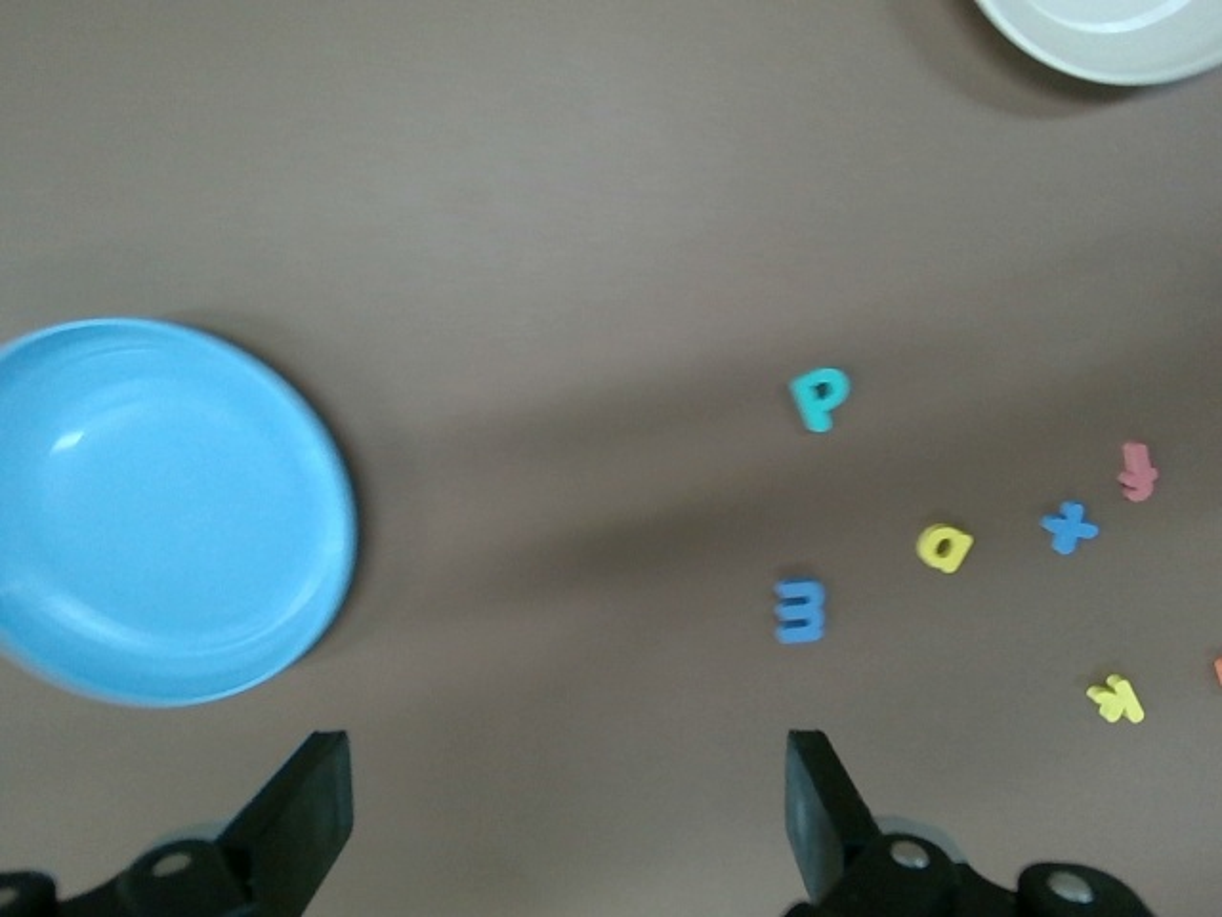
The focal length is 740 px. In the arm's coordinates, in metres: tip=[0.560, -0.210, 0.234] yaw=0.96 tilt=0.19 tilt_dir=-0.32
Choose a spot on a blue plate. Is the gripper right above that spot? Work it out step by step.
Blue plate: at (180, 516)
Going straight down, the gripper lands at: (572, 467)
Gap right in the image: about -0.202 m
Gap up in the image: about -0.016 m
Image right, in the arm's axes = (cos(yaw), sin(yaw)) = (cos(0.96), sin(0.96)) = (0.574, 0.819)
Image up, in the arm's axes = (-sin(yaw), cos(yaw)) = (-0.819, 0.574)
Move = gap right * image right + gap up * image up = -0.202 * (0.574, 0.819) + (-0.016) * (-0.819, 0.574) = (-0.103, -0.175) m
Target = tip + move = (0.560, -0.210) + (-0.103, -0.175) = (0.457, -0.385) m
Length of the move = sqrt((-0.103)^2 + (-0.175)^2) = 0.203 m
Lined up (within 0.02 m)? 0.203 >= 0.02, so no
